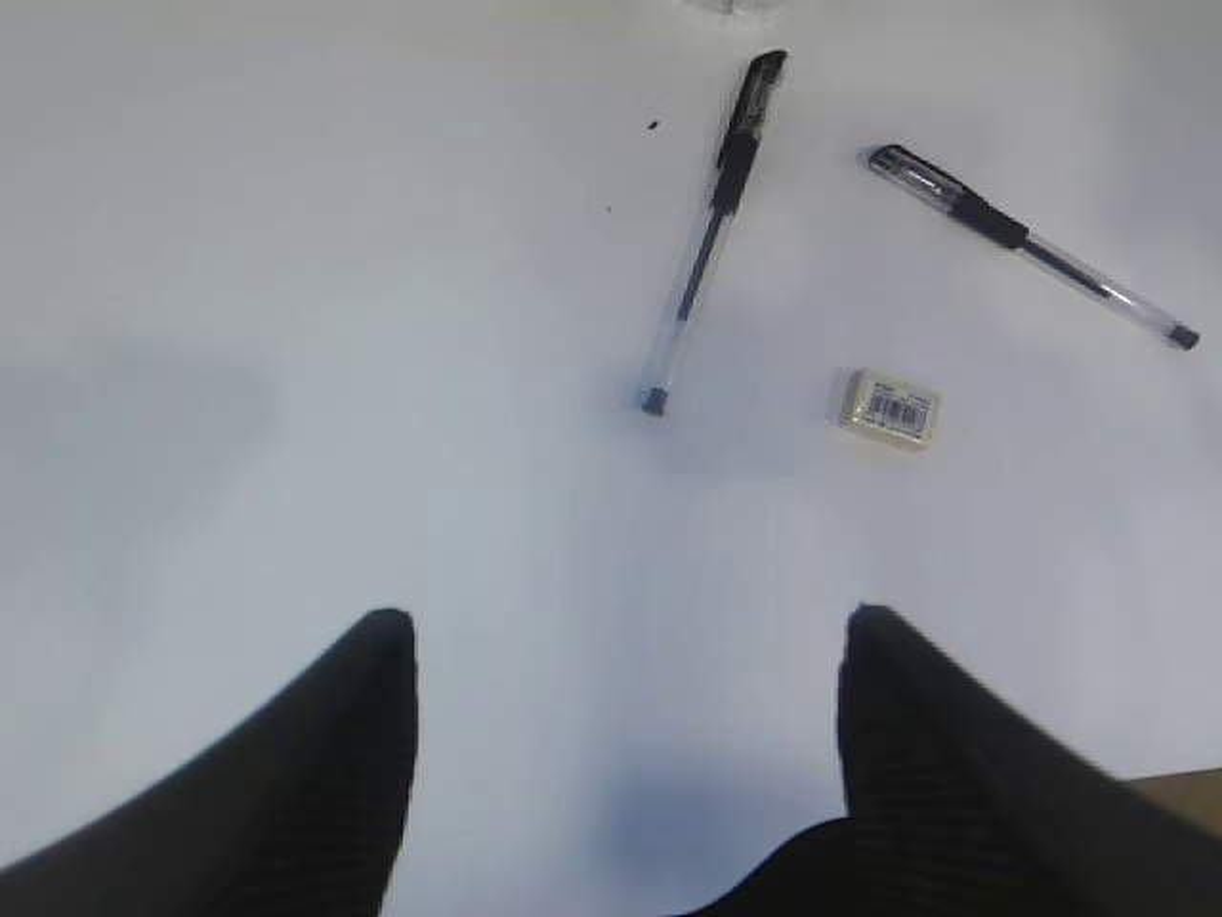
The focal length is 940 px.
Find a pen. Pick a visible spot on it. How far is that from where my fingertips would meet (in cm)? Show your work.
Where the fingertips would meet: pixel (629, 675), depth ≈ 12.0 cm
Pen: pixel (919, 176), depth ≈ 36.9 cm
Ahead = object depth − fingertip depth = 36.9 − 12.0 = 24.9 cm
Right of the fingertips ≈ 11.8 cm
Down from the fingertips ≈ -13.0 cm
Total distance = √(ahead² + right² + down²) = √(24.9² + 11.8² + (-13.0)²) = 30.5 cm
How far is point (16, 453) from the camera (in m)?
0.308
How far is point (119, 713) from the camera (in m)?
0.303
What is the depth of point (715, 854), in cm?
32.7
